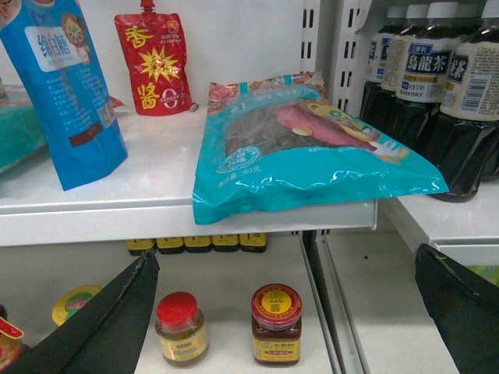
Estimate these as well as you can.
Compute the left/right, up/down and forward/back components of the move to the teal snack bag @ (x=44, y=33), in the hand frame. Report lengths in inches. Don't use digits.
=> Seven inches left, two inches up, nine inches forward
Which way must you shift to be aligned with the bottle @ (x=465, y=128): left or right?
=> Right
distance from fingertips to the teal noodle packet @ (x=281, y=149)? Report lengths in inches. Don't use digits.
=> Seven inches
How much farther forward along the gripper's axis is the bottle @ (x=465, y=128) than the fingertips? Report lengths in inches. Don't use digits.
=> Ten inches
